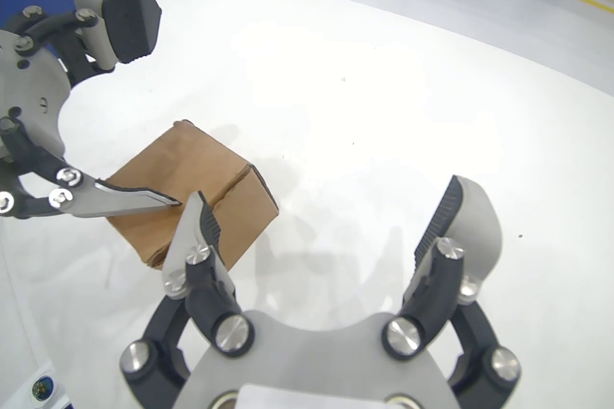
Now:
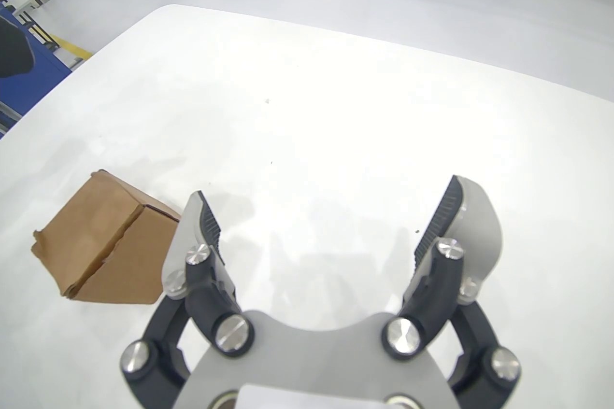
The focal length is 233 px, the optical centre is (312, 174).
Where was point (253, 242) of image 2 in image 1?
[338, 225]
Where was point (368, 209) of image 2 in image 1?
hidden
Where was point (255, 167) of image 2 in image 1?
[335, 145]
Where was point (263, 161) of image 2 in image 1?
[344, 140]
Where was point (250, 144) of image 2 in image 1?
[328, 121]
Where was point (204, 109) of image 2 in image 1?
[271, 78]
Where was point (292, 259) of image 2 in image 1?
[384, 249]
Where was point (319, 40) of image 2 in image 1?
[396, 25]
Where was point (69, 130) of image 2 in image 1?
[111, 80]
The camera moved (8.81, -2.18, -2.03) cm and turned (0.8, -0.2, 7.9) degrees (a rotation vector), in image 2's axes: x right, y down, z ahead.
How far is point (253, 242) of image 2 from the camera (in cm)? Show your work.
Same point in image 1: (338, 225)
Lens distortion: small
Without the rotation = (338, 225) rotated by (-0.8, 0.2, -7.9) degrees = (346, 224)
Disparity in x = 346 − 253 = 93 px
Pixels from centre = 346 − 312 = 34 px
Depth = (focal length × move right − pixels from centre × move ahead) / disparity = (233 × 8.81 − 34 × (-2.03)) / 93 = (2052.73 − (-69.02)) / 93 = 2121.75 / 93 = 22.8 cm
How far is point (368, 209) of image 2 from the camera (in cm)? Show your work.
Same point in image 1: hidden, so can't triangulate
Depth by eye ≈ 22.6 cm
